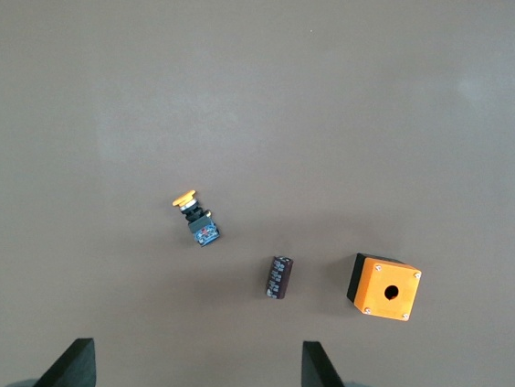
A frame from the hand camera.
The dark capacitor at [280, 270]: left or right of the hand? For the dark capacitor at [280, 270], it's right.
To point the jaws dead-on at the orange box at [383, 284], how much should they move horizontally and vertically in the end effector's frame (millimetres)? The alignment correction needed for the orange box at [383, 284] in the gripper's own frame is 242 mm to the right and 70 mm down.
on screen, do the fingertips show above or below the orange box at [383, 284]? The fingertips appear below the orange box at [383, 284] in the camera image.
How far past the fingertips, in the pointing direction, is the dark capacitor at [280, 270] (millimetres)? 365 mm more.
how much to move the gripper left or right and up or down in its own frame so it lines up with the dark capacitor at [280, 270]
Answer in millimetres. The gripper should go 98 mm to the right and 57 mm down.
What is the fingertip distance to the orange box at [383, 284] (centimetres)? Around 41.7 cm, I'd say.
